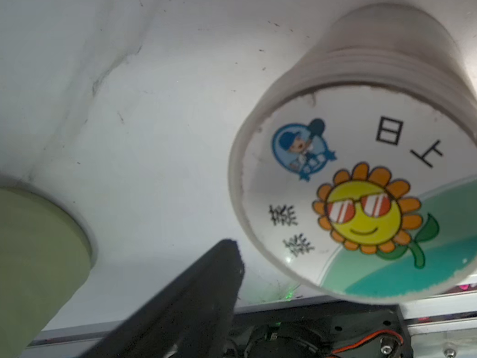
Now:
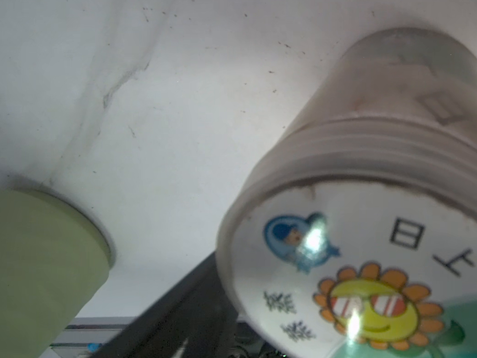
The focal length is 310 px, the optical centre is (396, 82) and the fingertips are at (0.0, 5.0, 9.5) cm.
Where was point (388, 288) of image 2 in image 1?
[375, 187]
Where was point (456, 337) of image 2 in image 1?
[432, 231]
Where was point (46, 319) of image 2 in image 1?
[27, 314]
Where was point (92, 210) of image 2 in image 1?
[73, 205]
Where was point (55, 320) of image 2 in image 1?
[35, 316]
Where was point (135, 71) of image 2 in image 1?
[126, 56]
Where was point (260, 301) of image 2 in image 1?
[266, 216]
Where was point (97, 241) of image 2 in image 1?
[79, 237]
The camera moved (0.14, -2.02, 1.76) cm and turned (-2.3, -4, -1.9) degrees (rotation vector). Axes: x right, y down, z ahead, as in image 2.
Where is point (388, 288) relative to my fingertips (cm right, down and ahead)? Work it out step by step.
Same point in image 1: (375, 187)
Lens distortion: small
With the camera's turn undone = (375, 187) rotated by (2.3, 4, 1.9) degrees = (394, 173)
Shift in y = 173 − 288 = -115 px
Pixels from centre = 173 − 82 = 91 px
Depth = (focal length × move down − pixels from centre × move ahead) / shift = (310 × (-2.02) − 91 × 1.76) / (-115) = (-626.2 − 160.16) / (-115) = -786.36 / (-115) = 6.8 cm
Right of the camera ≈ -0.2 cm
Down from the camera ≈ 4.3 cm
From the fingertips = (right, down, depth) − fingertips = (-0.2, 4.3, 6.8) − (0.0, 5.0, 9.5) = (-0.2, -0.7, -2.7) cm
Between the fingers? no
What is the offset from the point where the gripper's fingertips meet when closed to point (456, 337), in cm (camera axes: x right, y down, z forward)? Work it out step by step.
Same point in image 1: (432, 231)
Lens distortion: small
With the camera's turn undone = (432, 231) rotated by (2.3, 4, 1.9) degrees = (449, 219)
Shift in y = 219 − 337 = -118 px
Pixels from centre = 219 − 82 = 137 px
Depth = (focal length × move down − pixels from centre × move ahead) / shift = (310 × (-2.02) − 137 × 1.76) / (-118) = (-626.2 − 241.12) / (-118) = -867.32 / (-118) = 7.4 cm
Right of the camera ≈ 1.4 cm
Down from the camera ≈ 5.7 cm
From the fingertips = (right, down, depth) − fingertips = (1.4, 5.7, 7.4) − (0.0, 5.0, 9.5) = (1.4, 0.7, -2.1) cm
Between the fingers? yes
